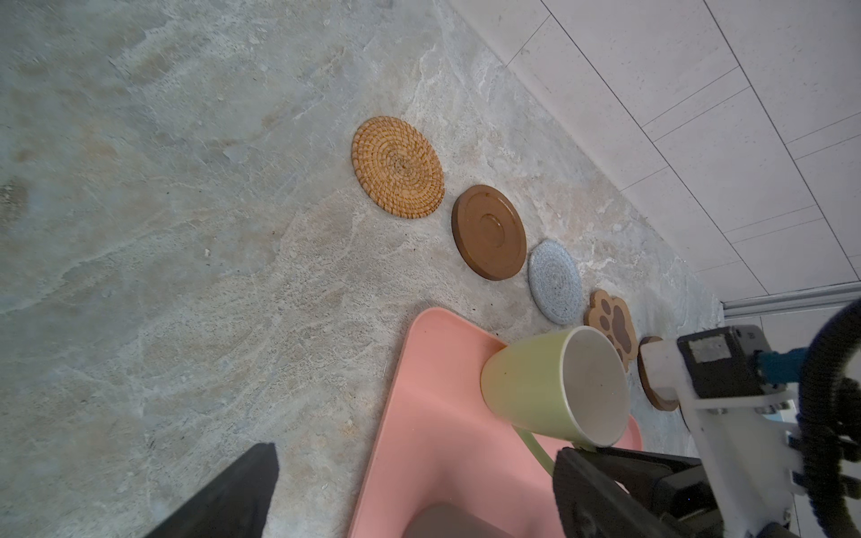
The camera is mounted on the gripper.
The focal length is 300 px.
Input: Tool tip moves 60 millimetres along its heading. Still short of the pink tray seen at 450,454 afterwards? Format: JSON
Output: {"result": true}
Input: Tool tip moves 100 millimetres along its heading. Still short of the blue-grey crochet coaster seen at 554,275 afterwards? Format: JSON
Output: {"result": true}
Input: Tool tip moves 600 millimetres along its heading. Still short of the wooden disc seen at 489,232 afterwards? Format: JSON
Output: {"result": false}
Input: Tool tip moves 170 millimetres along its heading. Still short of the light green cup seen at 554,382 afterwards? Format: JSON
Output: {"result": false}
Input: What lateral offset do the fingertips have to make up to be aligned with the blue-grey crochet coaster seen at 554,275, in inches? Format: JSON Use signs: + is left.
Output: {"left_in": -7.5}
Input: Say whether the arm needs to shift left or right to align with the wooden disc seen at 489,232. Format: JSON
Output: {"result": "right"}
